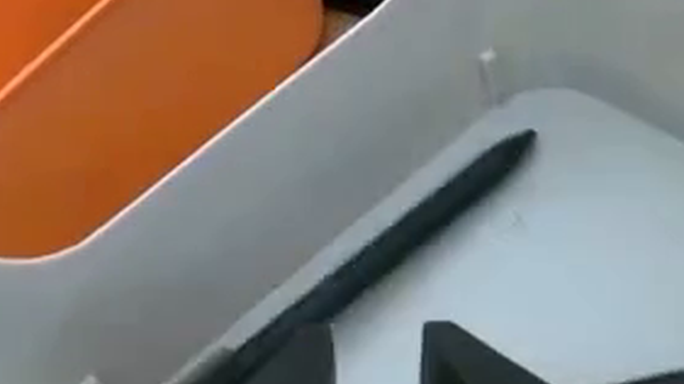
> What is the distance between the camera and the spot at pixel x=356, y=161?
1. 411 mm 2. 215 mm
2. 215 mm
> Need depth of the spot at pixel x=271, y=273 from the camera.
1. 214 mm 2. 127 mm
1. 214 mm
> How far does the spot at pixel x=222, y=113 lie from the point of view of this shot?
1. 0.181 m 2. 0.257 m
2. 0.257 m
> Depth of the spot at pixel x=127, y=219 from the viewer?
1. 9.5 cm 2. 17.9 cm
2. 17.9 cm
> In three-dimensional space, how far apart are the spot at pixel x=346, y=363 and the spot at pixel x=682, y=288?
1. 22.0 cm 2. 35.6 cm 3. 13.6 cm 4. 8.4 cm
4. 8.4 cm
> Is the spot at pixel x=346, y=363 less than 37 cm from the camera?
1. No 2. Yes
2. Yes
